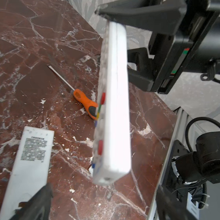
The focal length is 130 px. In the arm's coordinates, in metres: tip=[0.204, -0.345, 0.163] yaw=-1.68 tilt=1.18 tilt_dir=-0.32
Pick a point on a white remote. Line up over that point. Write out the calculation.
White remote: pixel (114, 102)
Spot straight below the gripper: (54, 213)
Error right in the picture: about -0.016 m (measured parallel to the ground, though from here the point appears right of the landing spot)
Error up in the picture: about 0.037 m
Picture right, in the arm's axes = (cos(yaw), sin(yaw)) = (cos(-1.68), sin(-1.68)) = (-0.109, -0.994)
Picture up, in the arm's axes = (-sin(yaw), cos(yaw)) = (0.994, -0.109)
Move = error right * picture right + error up * picture up = -0.016 * (-0.109, -0.994) + 0.037 * (0.994, -0.109) = (0.039, 0.012) m
New position = tip + move = (0.204, -0.345) + (0.039, 0.012) = (0.243, -0.333) m
Distance to move = sqrt(0.039^2 + 0.012^2) = 0.041 m
Lined up to begin with (within 0.02 m)? 0.041 >= 0.02, so no
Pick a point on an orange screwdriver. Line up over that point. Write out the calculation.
Orange screwdriver: pixel (85, 103)
Spot straight below the gripper: (54, 213)
Error right in the picture: about 0.023 m
Error up in the picture: about 0.202 m
Picture right, in the arm's axes = (cos(yaw), sin(yaw)) = (cos(-1.68), sin(-1.68)) = (-0.109, -0.994)
Picture up, in the arm's axes = (-sin(yaw), cos(yaw)) = (0.994, -0.109)
Move = error right * picture right + error up * picture up = 0.023 * (-0.109, -0.994) + 0.202 * (0.994, -0.109) = (0.198, -0.045) m
New position = tip + move = (0.204, -0.345) + (0.198, -0.045) = (0.402, -0.390) m
Distance to move = sqrt(0.198^2 + (-0.045)^2) = 0.203 m
Lined up to begin with (within 0.02 m)? 0.203 >= 0.02, so no
